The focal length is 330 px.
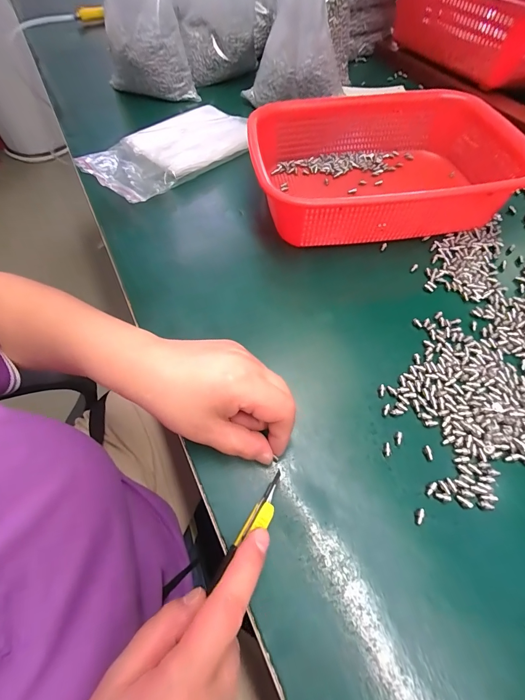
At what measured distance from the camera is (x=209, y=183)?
0.438 meters

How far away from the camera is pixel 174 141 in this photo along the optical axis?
45.3 cm

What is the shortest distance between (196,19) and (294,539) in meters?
0.751

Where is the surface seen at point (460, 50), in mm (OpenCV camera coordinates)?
(300, -457, 478)

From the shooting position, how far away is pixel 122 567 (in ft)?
0.779

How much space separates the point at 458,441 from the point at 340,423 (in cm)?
8.6

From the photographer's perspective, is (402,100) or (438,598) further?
(402,100)

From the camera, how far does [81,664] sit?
0.621ft

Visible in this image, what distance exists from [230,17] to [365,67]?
26.2 centimetres

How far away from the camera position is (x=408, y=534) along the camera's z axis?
227 mm

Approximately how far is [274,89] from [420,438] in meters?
0.518

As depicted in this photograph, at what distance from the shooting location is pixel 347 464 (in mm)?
252

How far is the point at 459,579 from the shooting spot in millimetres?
213

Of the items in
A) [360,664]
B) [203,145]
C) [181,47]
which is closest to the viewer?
[360,664]

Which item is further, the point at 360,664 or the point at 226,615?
the point at 360,664

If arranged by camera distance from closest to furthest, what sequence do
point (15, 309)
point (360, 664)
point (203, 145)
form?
1. point (360, 664)
2. point (15, 309)
3. point (203, 145)

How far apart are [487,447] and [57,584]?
0.966 ft

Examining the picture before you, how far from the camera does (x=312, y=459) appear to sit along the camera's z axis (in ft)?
0.833

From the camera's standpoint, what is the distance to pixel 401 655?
0.199 meters

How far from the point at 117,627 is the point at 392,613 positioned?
0.167 meters

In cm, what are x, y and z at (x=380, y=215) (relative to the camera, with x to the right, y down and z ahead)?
(11.6, -13.4, 31.8)

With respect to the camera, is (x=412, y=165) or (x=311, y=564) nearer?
(x=311, y=564)

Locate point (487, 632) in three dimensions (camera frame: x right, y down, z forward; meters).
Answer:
(0.129, 0.161, 0.201)
